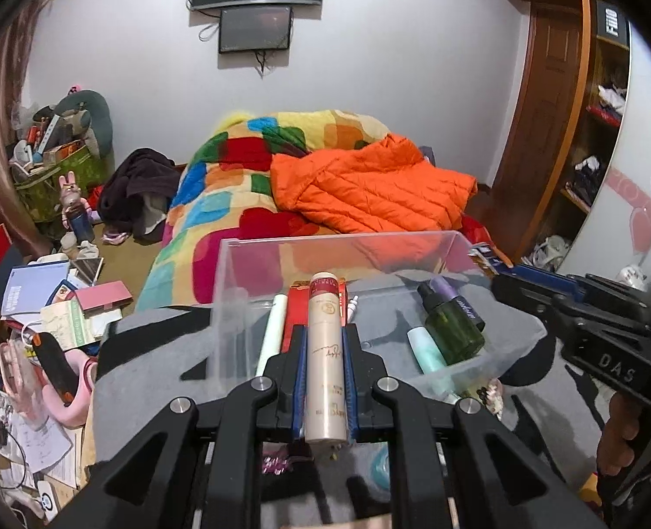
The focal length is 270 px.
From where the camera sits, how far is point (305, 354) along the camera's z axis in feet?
0.330

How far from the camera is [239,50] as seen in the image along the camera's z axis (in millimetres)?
1067

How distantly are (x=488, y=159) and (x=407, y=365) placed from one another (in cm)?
254.0

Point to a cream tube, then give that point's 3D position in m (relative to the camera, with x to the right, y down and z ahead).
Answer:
(325, 359), at (0.000, 0.036, 0.097)

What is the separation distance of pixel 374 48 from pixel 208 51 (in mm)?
1006

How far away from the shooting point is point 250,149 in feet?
2.342

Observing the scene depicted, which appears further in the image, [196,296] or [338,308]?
[196,296]

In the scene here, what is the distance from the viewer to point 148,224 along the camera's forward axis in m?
0.746

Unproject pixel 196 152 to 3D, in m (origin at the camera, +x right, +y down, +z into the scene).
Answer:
(-0.405, -0.351, 0.720)

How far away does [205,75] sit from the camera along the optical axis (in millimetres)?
1159

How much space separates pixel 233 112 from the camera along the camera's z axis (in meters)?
1.371

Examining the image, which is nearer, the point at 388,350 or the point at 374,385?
the point at 374,385

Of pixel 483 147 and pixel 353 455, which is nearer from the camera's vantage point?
pixel 353 455

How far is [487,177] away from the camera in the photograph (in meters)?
2.158

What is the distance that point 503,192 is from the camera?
6.558 ft

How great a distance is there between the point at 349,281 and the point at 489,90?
231.3 cm

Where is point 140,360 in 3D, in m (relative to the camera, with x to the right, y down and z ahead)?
(-0.175, 0.090, 0.196)

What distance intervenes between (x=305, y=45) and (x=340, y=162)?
1227mm
